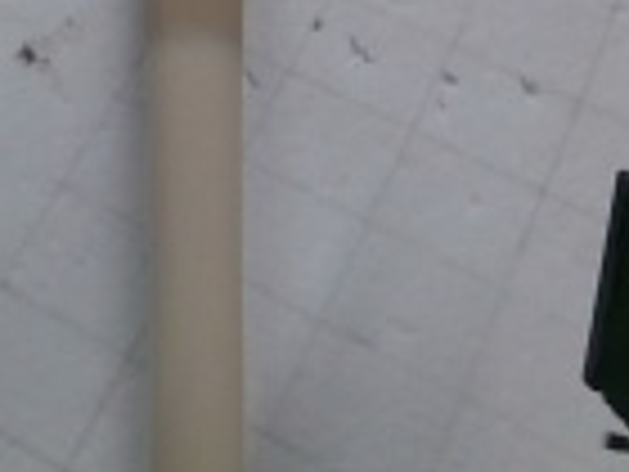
(1) how far is pixel x=559, y=424 from the handle seen at x=186, y=155 in real life
A: 11.1cm B: 26.7cm C: 7.2cm D: 17.3cm
Solution: C
(2) What depth does the camera see the handle seen at x=186, y=155 at?
A: 16.5cm B: 3.5cm C: 7.6cm D: 36.1cm
Solution: A
(3) Using depth, how far is pixel x=447, y=132 from pixel x=442, y=442?
A: 5.4cm B: 3.1cm
Solution: A
(4) Out of pixel x=442, y=442 and pixel x=334, y=15, which is closer in?
A: pixel x=442, y=442 B: pixel x=334, y=15
Solution: A
(5) Tell me how far into the scene pixel x=137, y=150 sits, measured from the camera.
A: 71.8cm B: 7.9cm C: 34.4cm D: 16.4cm
Solution: D
(6) What's the distance from my viewpoint to pixel x=146, y=155?
A: 16.4cm B: 25.5cm C: 10.6cm
Solution: A
(7) What is the true 3D distance from pixel x=146, y=155 to pixel x=137, y=150 (cm)?
Solution: 0.2cm
(8) If you stretched a string from pixel x=348, y=218 straight to pixel x=334, y=15, how long would it be?
A: 1.9cm B: 5.8cm C: 2.8cm D: 4.0cm
Solution: D
